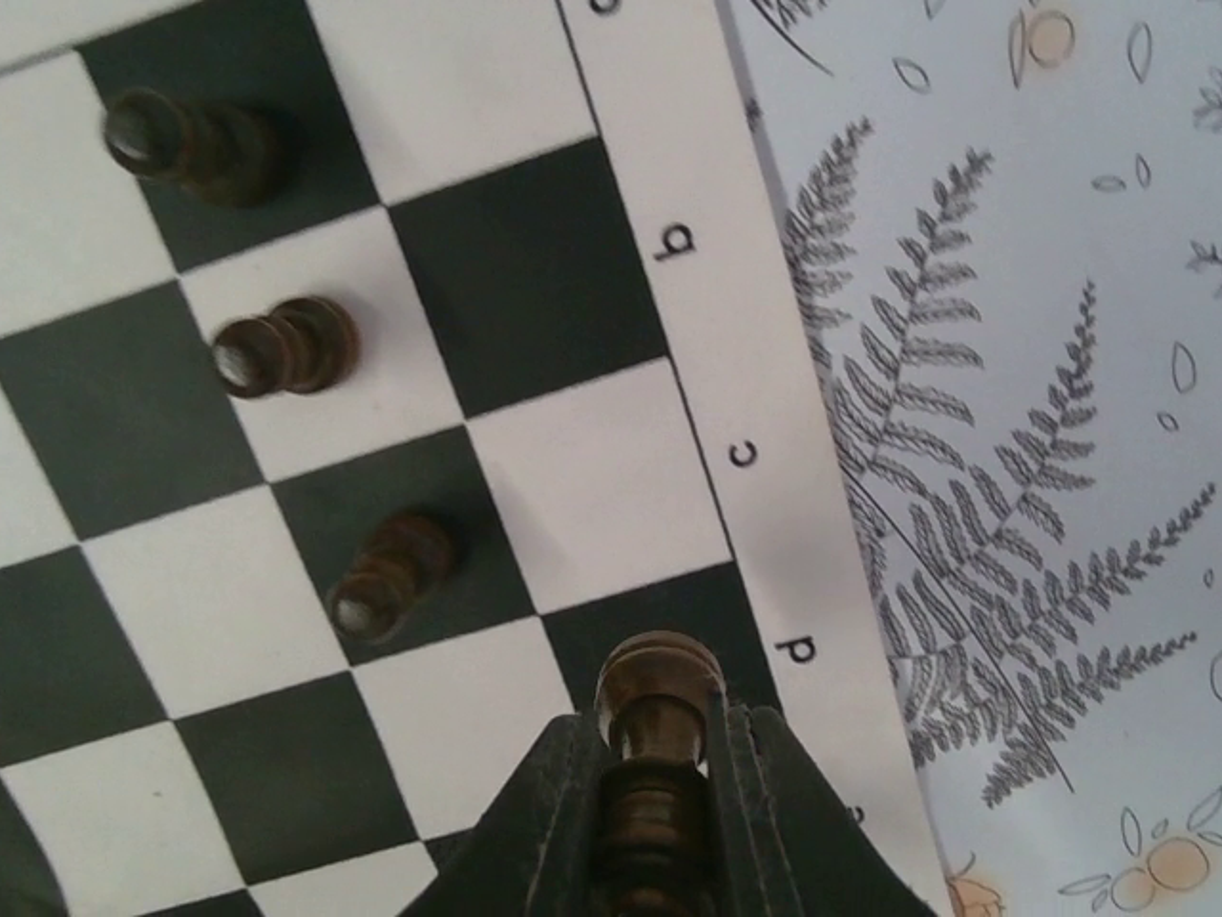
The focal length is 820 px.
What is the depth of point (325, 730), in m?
0.154
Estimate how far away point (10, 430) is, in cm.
14.1
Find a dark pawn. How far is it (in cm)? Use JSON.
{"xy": [193, 144], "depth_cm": 11.0}
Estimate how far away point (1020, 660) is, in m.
0.151
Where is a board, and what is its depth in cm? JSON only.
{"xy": [126, 749], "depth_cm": 15.5}
